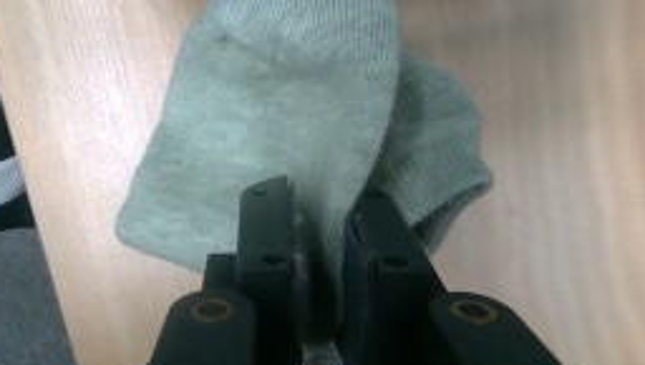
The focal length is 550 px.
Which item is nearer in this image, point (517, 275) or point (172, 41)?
point (172, 41)

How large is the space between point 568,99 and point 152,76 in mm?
158

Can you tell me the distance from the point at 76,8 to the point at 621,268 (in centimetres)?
23.5

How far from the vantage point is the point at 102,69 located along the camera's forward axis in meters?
0.20

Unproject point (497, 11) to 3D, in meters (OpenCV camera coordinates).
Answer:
(0.063, -0.063, 0.212)

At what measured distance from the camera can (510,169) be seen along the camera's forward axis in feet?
0.73

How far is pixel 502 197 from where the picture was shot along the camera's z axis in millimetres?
224

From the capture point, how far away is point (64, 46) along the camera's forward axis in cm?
19.8

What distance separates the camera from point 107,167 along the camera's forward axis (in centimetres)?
20.6

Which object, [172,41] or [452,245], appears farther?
[452,245]

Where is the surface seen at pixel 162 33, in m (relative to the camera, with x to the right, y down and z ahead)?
(-0.060, -0.056, 0.201)

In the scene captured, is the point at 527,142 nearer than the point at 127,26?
No

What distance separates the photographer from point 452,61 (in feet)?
0.70

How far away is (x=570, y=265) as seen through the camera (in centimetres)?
23.1

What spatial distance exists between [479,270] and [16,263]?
2.641 ft

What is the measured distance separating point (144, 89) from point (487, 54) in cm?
12.9

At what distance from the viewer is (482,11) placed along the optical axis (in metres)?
0.21

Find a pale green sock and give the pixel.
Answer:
(303, 99)
